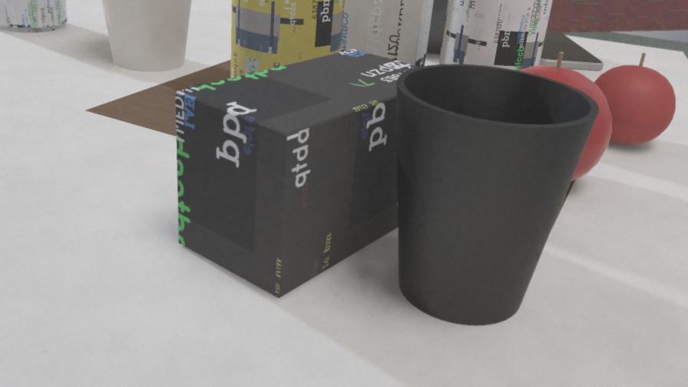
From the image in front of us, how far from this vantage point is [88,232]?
1.094 ft

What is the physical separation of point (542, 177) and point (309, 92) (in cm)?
11.1

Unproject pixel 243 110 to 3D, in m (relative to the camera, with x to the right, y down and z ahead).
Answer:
(-0.041, -0.034, 0.282)

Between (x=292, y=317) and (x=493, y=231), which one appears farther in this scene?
(x=292, y=317)

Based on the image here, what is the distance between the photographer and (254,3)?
0.433 meters

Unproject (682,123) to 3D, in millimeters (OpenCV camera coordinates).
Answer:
(275, -57, 567)

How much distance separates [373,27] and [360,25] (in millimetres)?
11

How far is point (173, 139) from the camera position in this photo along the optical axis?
446mm

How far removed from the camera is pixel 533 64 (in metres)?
0.507

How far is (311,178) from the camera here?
0.935ft

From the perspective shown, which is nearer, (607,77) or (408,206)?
(408,206)

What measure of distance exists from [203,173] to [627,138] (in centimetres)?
32.1

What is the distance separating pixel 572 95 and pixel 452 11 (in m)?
0.235

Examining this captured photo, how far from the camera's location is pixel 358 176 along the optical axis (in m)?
0.313

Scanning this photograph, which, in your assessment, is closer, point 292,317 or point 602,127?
point 292,317

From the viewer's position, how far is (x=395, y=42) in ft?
1.818

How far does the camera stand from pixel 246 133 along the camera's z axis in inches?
10.91
